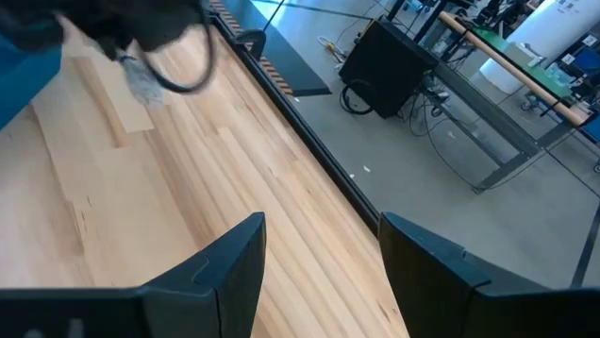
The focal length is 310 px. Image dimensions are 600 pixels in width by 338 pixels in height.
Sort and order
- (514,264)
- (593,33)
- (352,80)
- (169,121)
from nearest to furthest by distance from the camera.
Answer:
(169,121), (514,264), (352,80), (593,33)

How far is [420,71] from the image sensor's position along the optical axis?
225.9 centimetres

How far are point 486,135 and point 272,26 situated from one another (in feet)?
6.981

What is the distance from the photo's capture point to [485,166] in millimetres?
2787

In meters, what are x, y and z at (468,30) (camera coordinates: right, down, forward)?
(1.240, -1.017, 2.245)

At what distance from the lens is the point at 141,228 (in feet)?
1.201

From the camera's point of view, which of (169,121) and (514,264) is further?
(514,264)

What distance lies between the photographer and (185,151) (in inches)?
18.36

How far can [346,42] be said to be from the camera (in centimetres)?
327.1

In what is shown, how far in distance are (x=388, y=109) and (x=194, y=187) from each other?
2300mm

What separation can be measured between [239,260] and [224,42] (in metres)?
0.736

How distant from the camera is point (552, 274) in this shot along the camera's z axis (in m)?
2.204

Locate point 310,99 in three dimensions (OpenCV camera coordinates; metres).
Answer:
(0.082, -0.520, 2.300)

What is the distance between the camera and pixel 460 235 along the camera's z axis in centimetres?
203.7

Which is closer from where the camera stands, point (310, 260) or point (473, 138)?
point (310, 260)

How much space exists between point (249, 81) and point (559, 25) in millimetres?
4761

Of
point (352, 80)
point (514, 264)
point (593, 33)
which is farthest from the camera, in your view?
point (593, 33)

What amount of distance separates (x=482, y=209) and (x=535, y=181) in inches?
49.72

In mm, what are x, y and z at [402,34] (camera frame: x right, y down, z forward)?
(784, -1029, 2340)

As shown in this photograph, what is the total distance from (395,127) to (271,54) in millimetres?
1197

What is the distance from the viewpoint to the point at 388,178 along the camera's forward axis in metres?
2.086

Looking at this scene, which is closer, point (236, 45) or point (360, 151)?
point (236, 45)

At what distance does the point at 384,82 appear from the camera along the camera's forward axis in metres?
2.426
